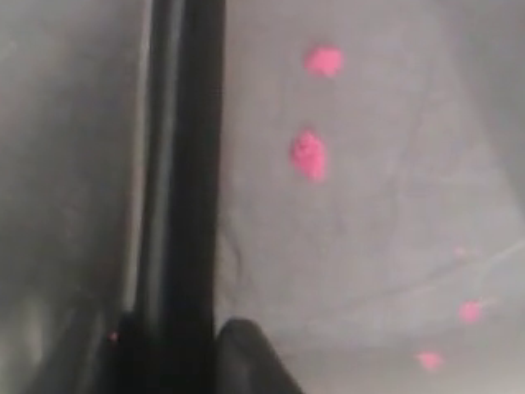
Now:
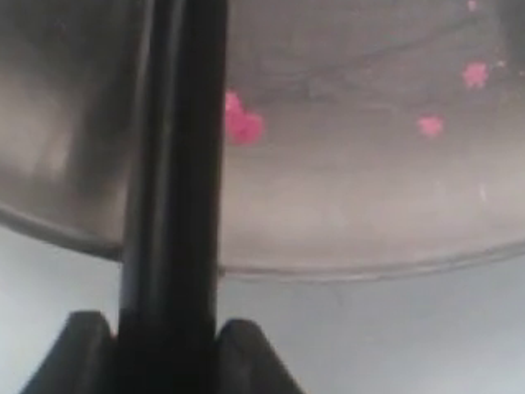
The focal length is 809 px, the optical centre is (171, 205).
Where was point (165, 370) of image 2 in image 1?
on the gripper
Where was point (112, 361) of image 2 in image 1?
on the gripper
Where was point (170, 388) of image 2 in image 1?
on the gripper
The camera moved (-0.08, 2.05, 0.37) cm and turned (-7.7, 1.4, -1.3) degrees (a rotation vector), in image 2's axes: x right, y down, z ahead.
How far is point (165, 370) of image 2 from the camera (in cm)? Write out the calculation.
Same point in image 1: it moves with the camera, so can't triangulate
Estimated depth ≈ 10.3 cm
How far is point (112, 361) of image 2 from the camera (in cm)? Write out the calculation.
Same point in image 1: it moves with the camera, so can't triangulate
Estimated depth ≈ 10.6 cm
